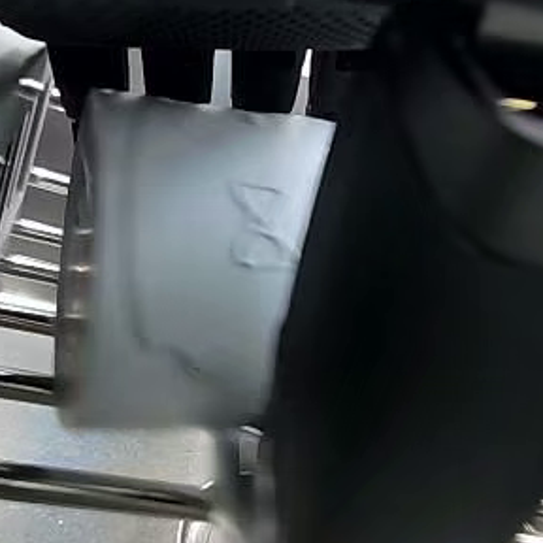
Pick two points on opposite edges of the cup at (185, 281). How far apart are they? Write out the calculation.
True span ≈ 5.2 cm
Opposite edges: (167, 429), (208, 106)
Apparent span = √((208 − 167)² + (429 − 106)²) = 326 px
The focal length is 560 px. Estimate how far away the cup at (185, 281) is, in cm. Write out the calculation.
Distance = focal length × true span / apparent span = 560 × 5.2 / 326 = 8.9 cm
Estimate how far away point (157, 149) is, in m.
0.092
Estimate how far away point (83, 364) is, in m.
0.085
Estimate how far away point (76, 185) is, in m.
0.094
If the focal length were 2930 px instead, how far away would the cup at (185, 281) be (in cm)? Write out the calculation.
Distance = focal length × true span / apparent span = 2930 × 5.2 / 326 = 46.7 cm
